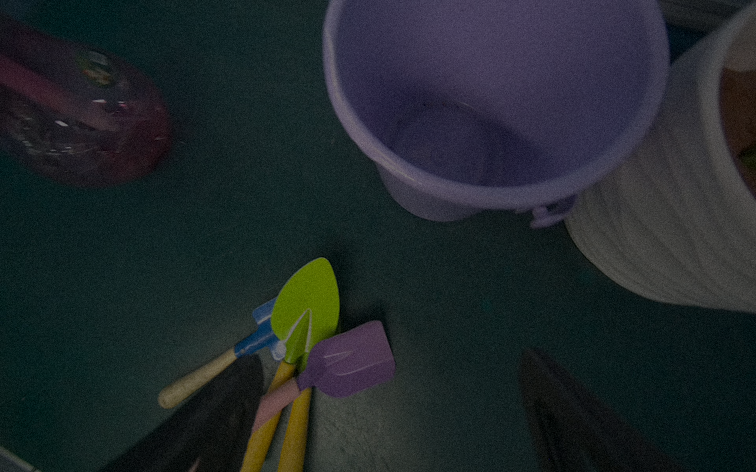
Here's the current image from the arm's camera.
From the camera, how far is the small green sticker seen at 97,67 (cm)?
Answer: approximately 25 centimetres
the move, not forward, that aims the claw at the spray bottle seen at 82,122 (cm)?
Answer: left 30 centimetres, up 5 centimetres
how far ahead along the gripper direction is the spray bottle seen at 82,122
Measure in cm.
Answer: approximately 21 centimetres
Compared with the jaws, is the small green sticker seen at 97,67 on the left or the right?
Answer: left
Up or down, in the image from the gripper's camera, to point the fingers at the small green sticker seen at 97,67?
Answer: up
